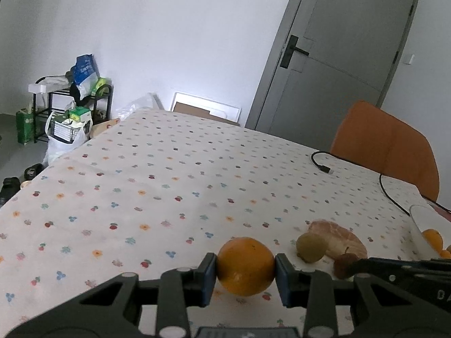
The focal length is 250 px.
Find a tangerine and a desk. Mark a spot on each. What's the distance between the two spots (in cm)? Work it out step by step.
Tangerine: pixel (244, 266), depth ≈ 13.2 cm
Desk: pixel (148, 183), depth ≈ 23.9 cm
Difference across the image ≈ 11.2 cm
Depth difference = 23.9 − 13.2 = 10.7 cm
Total distance = √(difference across the image² + depth difference²) = √(11.2² + 10.7²) = 15.5 cm
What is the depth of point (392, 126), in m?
0.724
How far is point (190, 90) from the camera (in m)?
1.498
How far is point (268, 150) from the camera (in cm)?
42.5
